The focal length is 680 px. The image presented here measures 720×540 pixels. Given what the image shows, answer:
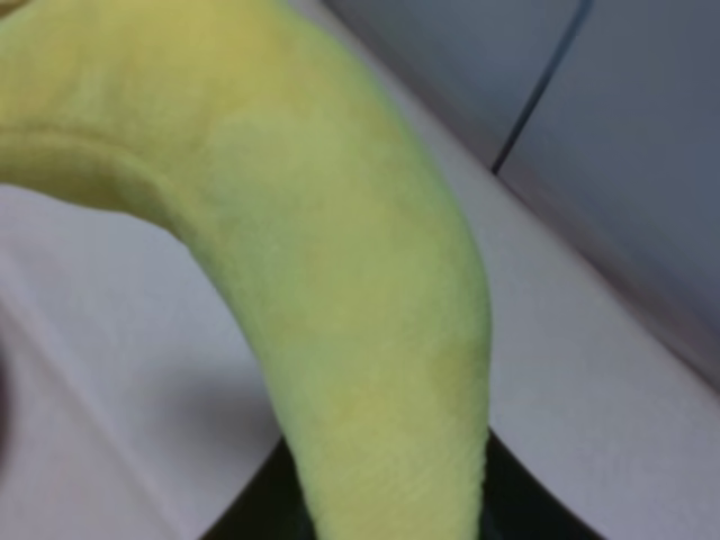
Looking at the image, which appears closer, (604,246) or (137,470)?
(137,470)

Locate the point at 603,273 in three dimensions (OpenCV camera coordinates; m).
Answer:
(0.105, 0.001, 0.301)

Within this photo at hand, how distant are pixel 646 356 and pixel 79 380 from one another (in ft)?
0.762

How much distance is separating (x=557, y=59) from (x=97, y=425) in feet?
0.762

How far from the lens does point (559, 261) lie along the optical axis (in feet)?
0.978

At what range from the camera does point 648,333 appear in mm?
292

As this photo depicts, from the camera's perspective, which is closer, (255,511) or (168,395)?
(255,511)

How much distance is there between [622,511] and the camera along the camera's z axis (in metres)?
0.273

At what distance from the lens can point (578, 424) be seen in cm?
28.0

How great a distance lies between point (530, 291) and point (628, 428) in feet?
0.219

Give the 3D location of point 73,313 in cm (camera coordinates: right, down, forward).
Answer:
(-11.8, 1.7, 28.3)

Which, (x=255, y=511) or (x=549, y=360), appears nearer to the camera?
(x=255, y=511)

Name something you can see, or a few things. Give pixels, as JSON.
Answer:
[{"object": "banana", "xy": [338, 281]}]

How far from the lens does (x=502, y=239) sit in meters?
0.299

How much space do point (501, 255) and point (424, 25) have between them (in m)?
0.114

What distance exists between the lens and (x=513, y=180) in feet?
1.011

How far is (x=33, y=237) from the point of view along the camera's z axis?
0.290 m

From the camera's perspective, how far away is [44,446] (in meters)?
0.269
